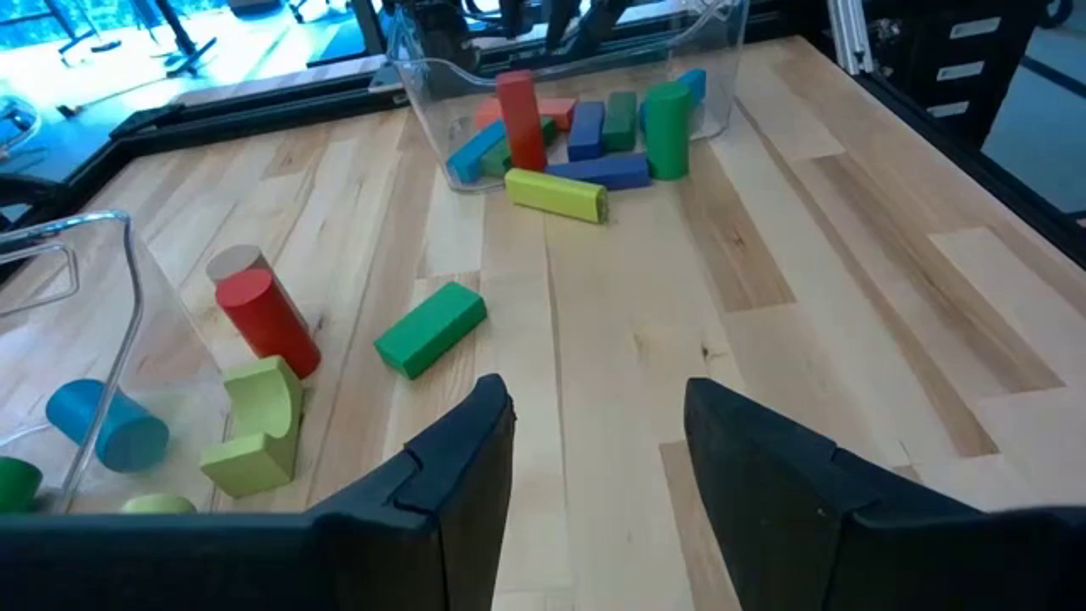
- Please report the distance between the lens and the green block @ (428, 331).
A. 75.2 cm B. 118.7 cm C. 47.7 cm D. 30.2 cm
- D. 30.2 cm
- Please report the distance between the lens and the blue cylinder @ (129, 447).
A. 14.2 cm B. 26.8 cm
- B. 26.8 cm
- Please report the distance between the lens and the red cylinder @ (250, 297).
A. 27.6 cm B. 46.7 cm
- A. 27.6 cm
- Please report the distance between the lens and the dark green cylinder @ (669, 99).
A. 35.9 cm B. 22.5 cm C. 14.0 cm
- A. 35.9 cm
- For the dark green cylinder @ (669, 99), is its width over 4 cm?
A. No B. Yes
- A. No
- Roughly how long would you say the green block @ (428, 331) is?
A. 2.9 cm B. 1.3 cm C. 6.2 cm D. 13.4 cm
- C. 6.2 cm
